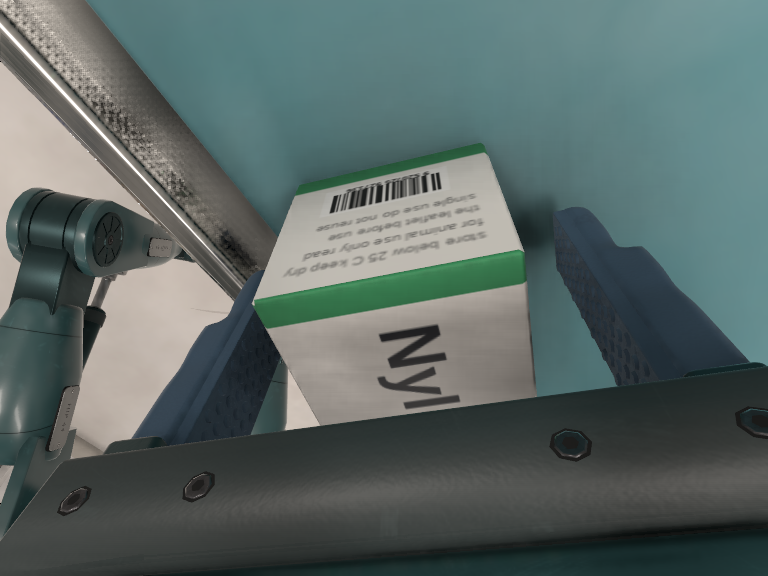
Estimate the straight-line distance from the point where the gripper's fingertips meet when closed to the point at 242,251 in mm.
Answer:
70

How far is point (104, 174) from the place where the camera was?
1020 millimetres

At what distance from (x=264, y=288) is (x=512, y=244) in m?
0.06

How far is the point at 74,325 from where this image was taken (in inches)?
23.18

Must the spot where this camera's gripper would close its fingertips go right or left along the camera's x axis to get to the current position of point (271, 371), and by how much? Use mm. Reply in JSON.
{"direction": "left", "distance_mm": 43}

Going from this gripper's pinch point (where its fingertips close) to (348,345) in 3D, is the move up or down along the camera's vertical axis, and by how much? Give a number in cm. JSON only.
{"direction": "down", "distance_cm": 2.1}

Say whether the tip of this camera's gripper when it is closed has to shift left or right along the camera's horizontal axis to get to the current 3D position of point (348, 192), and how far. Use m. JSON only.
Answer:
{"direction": "left", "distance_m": 0.020}

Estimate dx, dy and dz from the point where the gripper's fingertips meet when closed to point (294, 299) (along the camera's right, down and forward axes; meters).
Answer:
(-0.030, 0.009, -0.051)

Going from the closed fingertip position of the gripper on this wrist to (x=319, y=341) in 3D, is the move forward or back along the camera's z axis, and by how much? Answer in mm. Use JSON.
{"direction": "back", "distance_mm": 43}

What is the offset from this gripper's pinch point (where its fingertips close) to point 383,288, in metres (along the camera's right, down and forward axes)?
(-0.010, 0.007, -0.054)

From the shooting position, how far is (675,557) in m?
0.04

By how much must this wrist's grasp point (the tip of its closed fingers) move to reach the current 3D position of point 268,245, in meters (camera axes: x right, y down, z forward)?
(-0.054, -0.009, 0.024)

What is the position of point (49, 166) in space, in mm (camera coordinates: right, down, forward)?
(-734, -266, 1012)

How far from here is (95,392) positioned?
1495 millimetres

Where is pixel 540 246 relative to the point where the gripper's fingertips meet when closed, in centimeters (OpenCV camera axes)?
(4.5, -0.8, 0.9)

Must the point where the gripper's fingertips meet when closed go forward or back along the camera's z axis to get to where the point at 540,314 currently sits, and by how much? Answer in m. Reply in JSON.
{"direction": "forward", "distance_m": 0.028}

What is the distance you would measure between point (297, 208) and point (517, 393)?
0.08 m

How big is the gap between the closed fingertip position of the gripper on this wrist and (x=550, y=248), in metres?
0.05

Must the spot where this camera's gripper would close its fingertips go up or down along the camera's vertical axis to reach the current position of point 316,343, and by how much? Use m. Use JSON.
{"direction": "down", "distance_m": 0.020}

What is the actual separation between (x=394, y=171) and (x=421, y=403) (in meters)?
0.07
